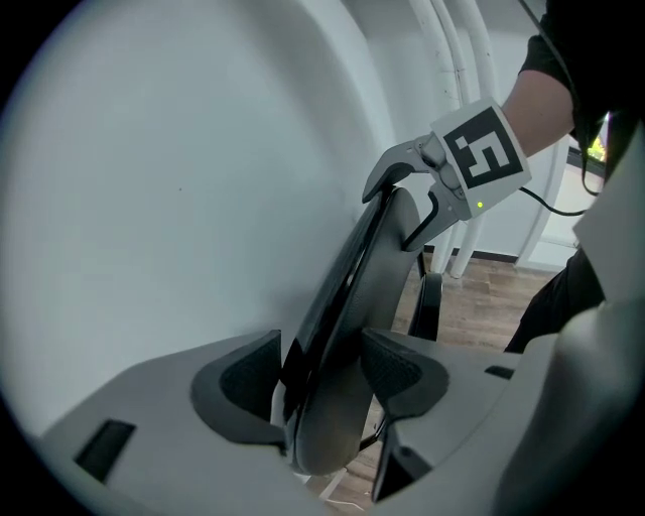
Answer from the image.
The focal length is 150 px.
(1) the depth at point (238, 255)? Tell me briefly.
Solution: Roughly 12.6 cm from the viewpoint.
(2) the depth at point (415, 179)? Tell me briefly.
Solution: Roughly 82.4 cm from the viewpoint.
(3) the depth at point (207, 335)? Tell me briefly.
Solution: Roughly 10.4 cm from the viewpoint.
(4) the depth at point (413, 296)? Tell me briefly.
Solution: Roughly 101.9 cm from the viewpoint.
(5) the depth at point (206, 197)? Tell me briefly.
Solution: Roughly 9.6 cm from the viewpoint.
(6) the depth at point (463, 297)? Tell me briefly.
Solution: Roughly 85.0 cm from the viewpoint.
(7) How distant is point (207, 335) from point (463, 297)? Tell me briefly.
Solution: Somewhere around 134.7 cm.
